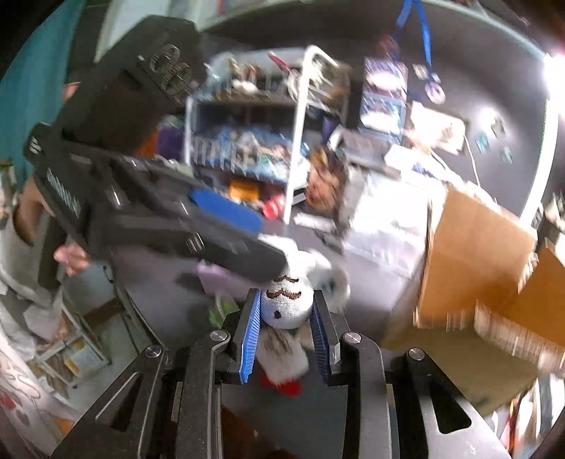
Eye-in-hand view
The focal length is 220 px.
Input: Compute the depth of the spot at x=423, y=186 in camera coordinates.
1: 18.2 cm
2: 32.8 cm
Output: 2
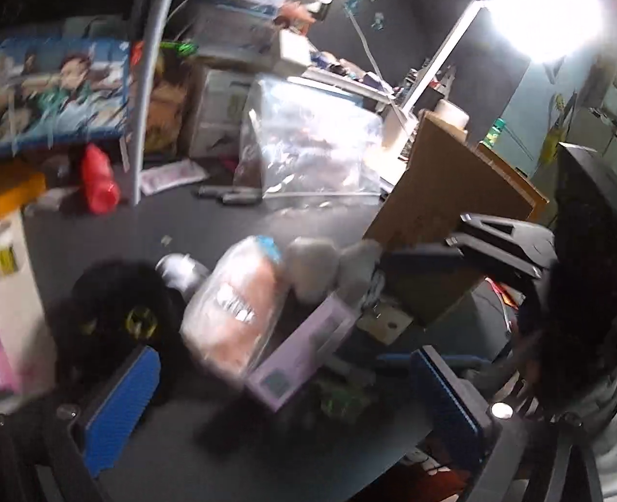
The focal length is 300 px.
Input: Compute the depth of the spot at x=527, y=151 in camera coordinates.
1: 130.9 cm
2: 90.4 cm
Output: 1
